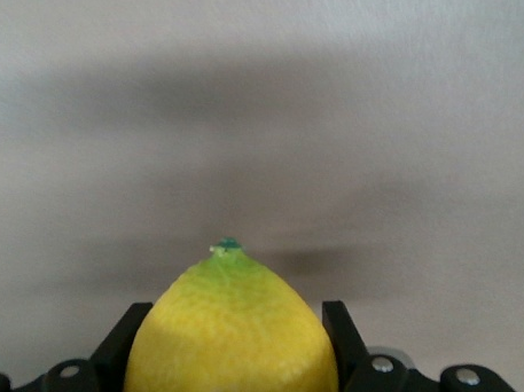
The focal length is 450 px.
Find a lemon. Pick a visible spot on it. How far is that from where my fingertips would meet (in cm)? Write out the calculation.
Where the fingertips would meet: at (238, 316), depth ≈ 16.4 cm
Lemon: at (233, 353), depth ≈ 10.2 cm
Ahead = object depth - fingertip depth = 10.2 - 16.4 = -6.2 cm
Right of the fingertips ≈ 0.3 cm
Down from the fingertips ≈ -1.4 cm
Straight-line distance = √(ahead² + right² + down²) = √((-6.2)² + 0.3² + (-1.4)²) = 6.4 cm
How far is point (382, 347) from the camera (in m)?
0.194
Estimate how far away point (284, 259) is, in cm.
18.8
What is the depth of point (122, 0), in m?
0.169
